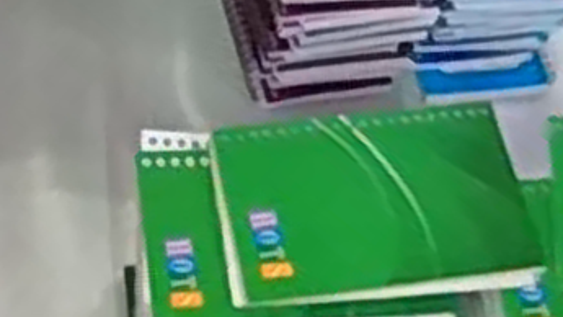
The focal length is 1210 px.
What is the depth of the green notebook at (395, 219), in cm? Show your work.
Edge pixels: (220, 221), (525, 196)
Physical size ~ 13.2 cm
Apparent size = sqrt((525 - 220)**2 + (221 - 196)**2) = 306 px
Depth = focal length * physical size / apparent size = 1210 * 13.2 / 306 = 52.2 cm
